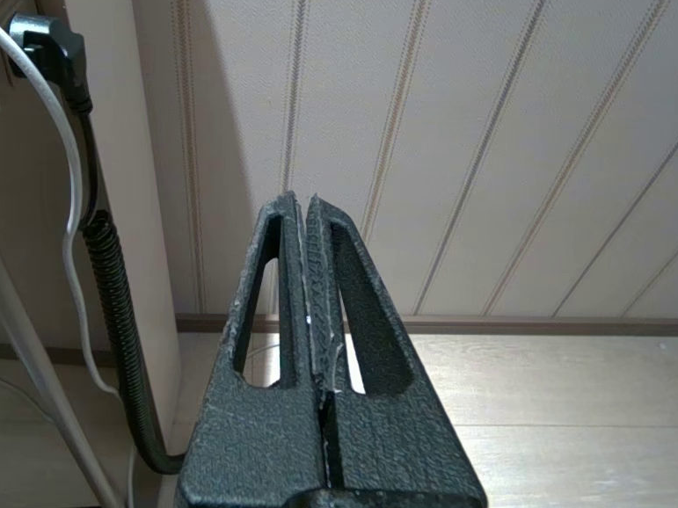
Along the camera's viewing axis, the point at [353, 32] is sixty-one centimetres out.
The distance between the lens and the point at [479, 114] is seventy-one centimetres.
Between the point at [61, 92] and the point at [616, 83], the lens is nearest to the point at [61, 92].
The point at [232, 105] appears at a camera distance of sixty-six centimetres.
